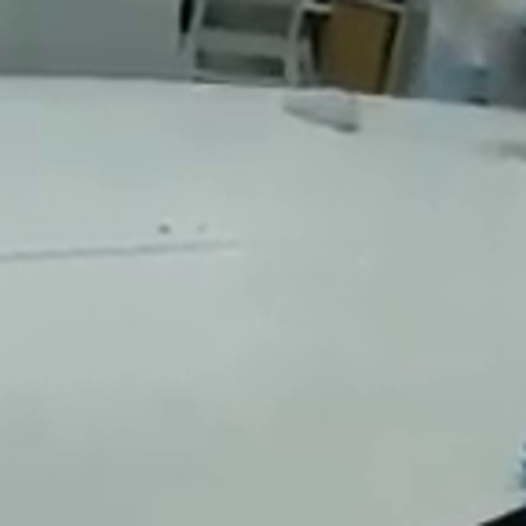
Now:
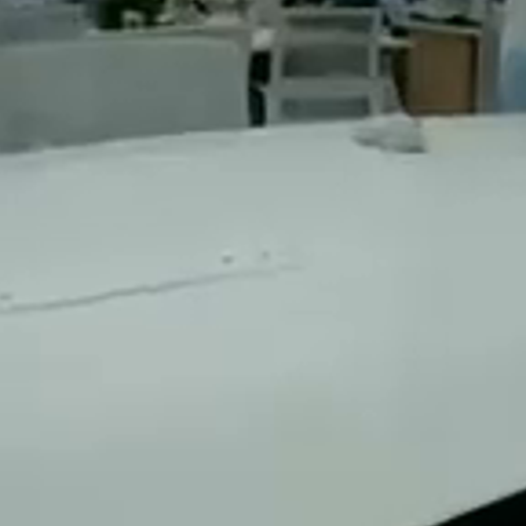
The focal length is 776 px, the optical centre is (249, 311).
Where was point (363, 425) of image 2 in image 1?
[319, 434]
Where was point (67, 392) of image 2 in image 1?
[0, 365]
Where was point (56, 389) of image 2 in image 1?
out of view
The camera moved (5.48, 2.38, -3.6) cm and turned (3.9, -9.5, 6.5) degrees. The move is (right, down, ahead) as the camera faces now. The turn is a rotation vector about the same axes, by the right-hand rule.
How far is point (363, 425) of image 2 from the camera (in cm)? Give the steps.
Same point in image 1: (319, 434)
Lens distortion: small
Without the rotation = (319, 434) rotated by (-3.9, 9.5, -6.5) degrees = (471, 477)
Shift in x = 471 - 363 = 108 px
Pixels from centre = 471 - 249 = 222 px
Depth = (focal length * move right - pixels from centre * move ahead) / shift = (776 * 5.48 - 222 * (-3.6)) / 108 = (4252.48 - (-799.2)) / 108 = 5051.68 / 108 = 46.8 cm
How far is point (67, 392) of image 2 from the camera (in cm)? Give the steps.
Same point in image 1: (0, 365)
Lens distortion: too large to triangulate
Estimated depth ~ 52.1 cm
